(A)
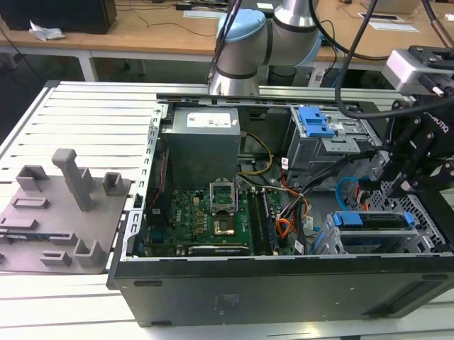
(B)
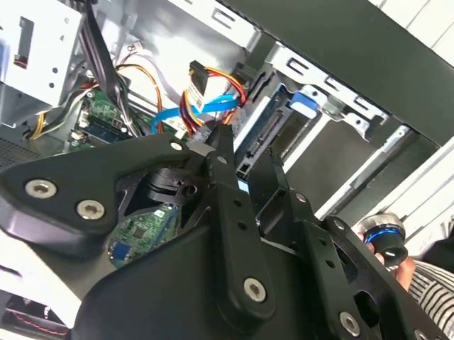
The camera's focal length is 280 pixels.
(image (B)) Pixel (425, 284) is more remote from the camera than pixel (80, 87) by 38.5 cm.
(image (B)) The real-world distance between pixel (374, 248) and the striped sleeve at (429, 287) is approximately 42.4 cm.
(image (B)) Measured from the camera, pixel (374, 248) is 40.1 cm away.
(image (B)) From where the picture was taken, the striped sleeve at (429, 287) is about 67.1 cm away.
